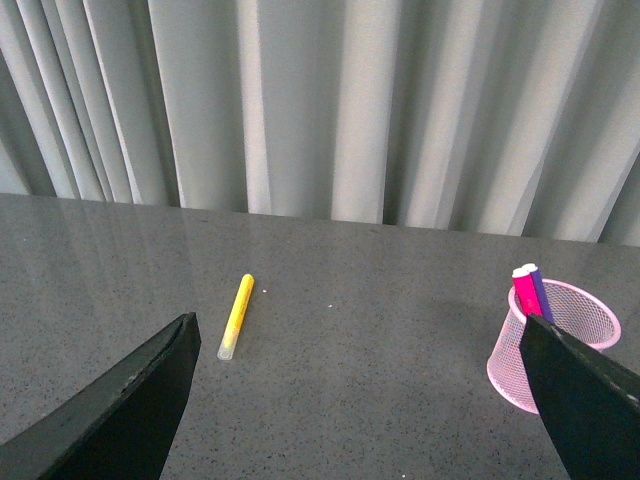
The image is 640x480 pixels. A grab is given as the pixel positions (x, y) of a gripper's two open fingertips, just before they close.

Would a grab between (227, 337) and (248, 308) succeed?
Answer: No

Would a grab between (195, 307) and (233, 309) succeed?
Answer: No

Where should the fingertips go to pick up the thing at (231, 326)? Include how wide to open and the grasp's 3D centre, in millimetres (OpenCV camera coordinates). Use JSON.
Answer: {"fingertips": [[224, 314], [254, 317]], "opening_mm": 35, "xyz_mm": [-94, 81, 466]}

